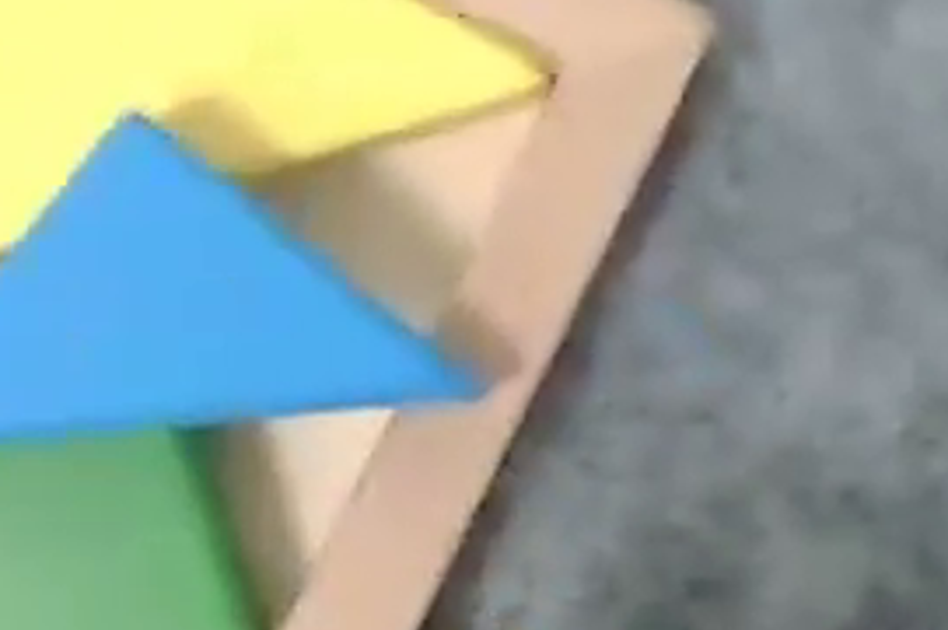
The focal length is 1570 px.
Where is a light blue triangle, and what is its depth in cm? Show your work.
Pixel: (155, 309)
Endpoints: (141, 119), (168, 426)
Span in pixels = sqrt((168 - 141)^2 + (426 - 119)^2) = 308 px
True span: about 2.4 cm
Distance from the camera = focal length * true span / span in pixels = 1570 * 2.4 / 308 = 12.2 cm
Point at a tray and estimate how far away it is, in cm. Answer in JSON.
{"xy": [599, 85], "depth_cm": 13.3}
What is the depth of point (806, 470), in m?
0.143
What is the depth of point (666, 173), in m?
0.141
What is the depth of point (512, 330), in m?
0.133
